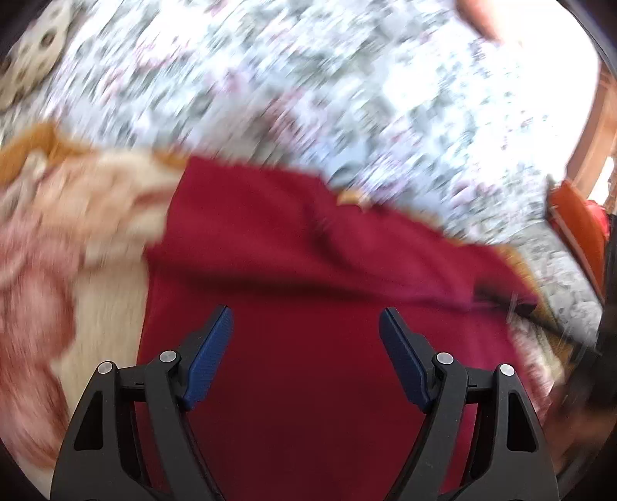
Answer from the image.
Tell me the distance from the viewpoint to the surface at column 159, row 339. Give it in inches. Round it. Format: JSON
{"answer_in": 4}
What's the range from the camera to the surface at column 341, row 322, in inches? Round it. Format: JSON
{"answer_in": 6}
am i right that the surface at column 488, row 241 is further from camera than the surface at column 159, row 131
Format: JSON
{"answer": true}
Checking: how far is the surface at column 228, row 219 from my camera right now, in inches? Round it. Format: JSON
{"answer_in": 7}
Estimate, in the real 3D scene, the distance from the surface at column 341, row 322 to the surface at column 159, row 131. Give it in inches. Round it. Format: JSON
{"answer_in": 13}
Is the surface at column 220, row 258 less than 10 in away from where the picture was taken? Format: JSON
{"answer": true}
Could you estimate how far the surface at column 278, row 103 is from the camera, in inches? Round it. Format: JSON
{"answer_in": 10}
